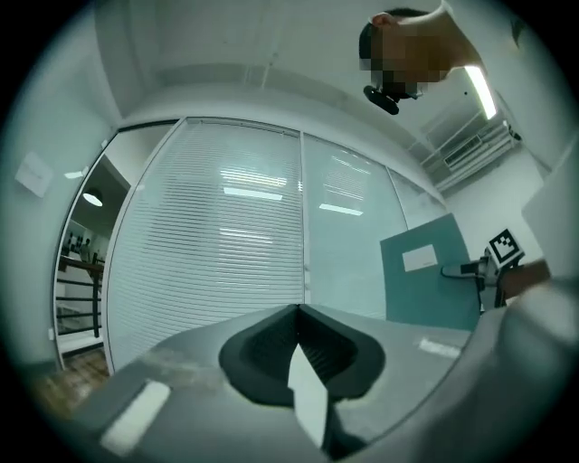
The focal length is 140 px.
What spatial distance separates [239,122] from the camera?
919mm

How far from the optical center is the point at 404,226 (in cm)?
105.2

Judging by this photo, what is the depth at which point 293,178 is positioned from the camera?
0.863 m

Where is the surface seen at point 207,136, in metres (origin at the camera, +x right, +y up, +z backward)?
(-0.634, 0.736, -0.798)

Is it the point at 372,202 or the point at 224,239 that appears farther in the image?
the point at 372,202

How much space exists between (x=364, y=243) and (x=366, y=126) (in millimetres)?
1913

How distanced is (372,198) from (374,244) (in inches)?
16.06

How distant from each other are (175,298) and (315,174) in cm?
108.6

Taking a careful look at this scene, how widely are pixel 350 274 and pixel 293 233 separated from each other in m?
0.410

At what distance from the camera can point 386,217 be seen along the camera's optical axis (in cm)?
100.5

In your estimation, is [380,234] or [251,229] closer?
[251,229]

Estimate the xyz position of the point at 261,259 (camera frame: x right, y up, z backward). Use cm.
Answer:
(-14.6, -12.6, -64.1)

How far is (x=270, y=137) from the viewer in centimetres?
95.7

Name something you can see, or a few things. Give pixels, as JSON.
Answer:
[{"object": "folder", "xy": [429, 277]}]

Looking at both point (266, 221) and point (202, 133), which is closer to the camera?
point (266, 221)

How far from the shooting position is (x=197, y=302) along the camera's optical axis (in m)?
0.492

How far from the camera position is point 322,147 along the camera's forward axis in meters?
1.063

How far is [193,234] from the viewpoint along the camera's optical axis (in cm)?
57.9
